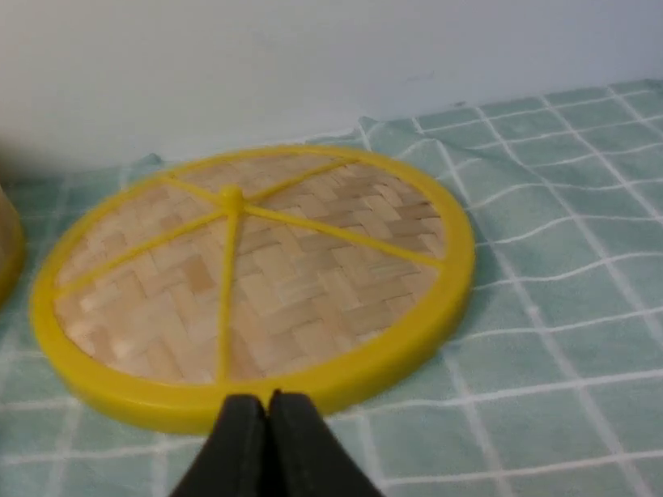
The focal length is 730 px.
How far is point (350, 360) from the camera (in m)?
0.34
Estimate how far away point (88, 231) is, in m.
0.48
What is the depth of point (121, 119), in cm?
57.2
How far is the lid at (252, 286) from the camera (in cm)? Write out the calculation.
True span: about 24.2 cm
Edges: (34, 321), (472, 251)
Span in pixels = sqrt((472 - 34)^2 + (321 - 251)^2) = 444 px
Depth = focal length * true span / span in pixels = 730 * 24.2 / 444 = 39.8 cm
